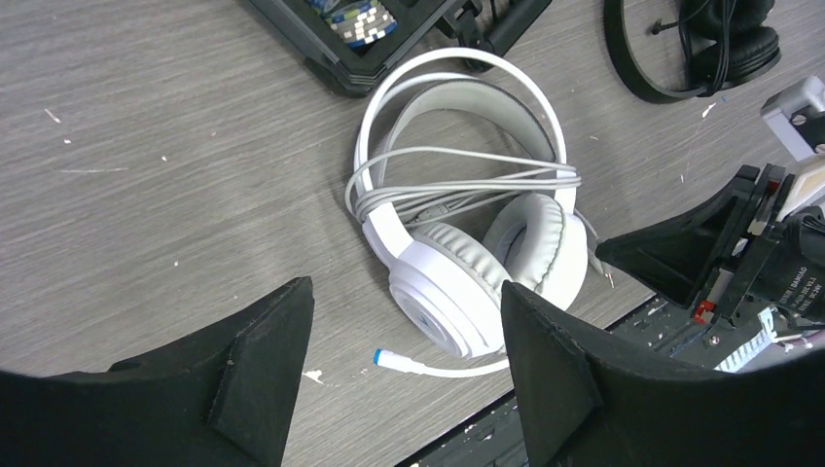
Sighting down the gripper, is the headphones at (450, 271) within 2 inches of that line?

no

Estimate how much forward motion is left before the fingertips come level with the headphones at (450, 271). Report lengths in inches.

2.6

